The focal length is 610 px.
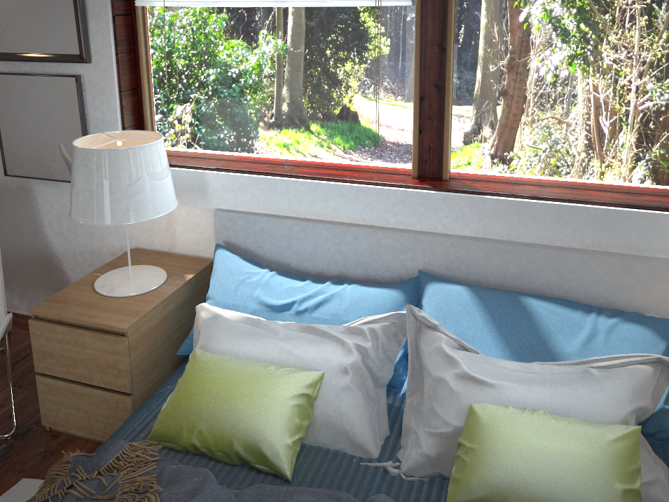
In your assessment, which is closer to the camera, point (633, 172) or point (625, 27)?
point (625, 27)

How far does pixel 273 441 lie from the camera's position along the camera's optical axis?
1.85m

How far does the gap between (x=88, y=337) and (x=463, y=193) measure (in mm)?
1447

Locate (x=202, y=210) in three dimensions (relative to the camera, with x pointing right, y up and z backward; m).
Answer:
(-0.58, 0.18, -2.68)

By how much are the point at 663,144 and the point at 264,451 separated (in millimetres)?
1656

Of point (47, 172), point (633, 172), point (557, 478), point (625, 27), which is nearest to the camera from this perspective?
point (557, 478)

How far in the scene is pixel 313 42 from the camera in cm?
237

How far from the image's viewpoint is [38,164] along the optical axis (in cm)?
285

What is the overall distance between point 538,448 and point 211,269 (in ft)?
5.04

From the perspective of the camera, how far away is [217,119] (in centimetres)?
265

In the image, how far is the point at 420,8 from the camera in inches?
85.6

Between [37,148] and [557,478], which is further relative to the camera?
[37,148]

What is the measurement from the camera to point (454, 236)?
7.60 feet

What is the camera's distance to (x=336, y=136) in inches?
98.1

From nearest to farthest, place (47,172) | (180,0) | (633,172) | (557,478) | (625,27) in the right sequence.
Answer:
1. (557,478)
2. (625,27)
3. (633,172)
4. (180,0)
5. (47,172)

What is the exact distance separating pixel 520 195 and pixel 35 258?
2354mm

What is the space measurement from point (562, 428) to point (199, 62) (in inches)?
76.4

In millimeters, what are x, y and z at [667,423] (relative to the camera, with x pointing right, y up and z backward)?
(997, -504, -1944)

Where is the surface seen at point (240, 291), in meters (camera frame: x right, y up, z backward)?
(-0.36, -0.15, -2.38)

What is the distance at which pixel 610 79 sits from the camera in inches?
81.8

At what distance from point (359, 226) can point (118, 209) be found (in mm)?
903

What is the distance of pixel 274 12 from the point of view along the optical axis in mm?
2376

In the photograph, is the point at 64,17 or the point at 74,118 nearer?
the point at 64,17
